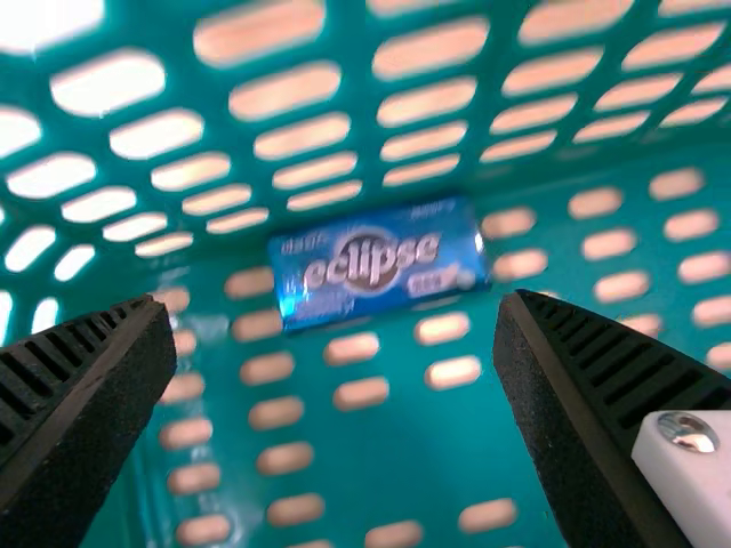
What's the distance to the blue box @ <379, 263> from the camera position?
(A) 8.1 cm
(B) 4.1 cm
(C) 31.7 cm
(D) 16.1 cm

D

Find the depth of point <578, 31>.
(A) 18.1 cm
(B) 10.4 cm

B

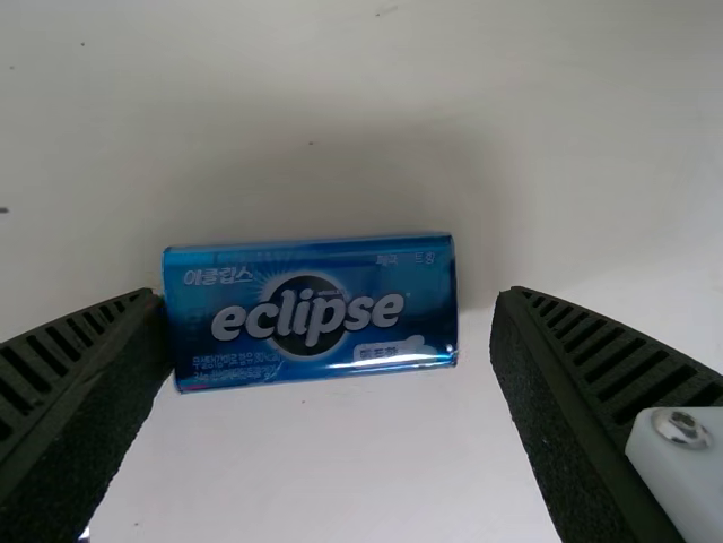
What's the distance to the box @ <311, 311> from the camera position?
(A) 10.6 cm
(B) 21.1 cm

A

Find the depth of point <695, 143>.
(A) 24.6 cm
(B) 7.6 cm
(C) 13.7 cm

C

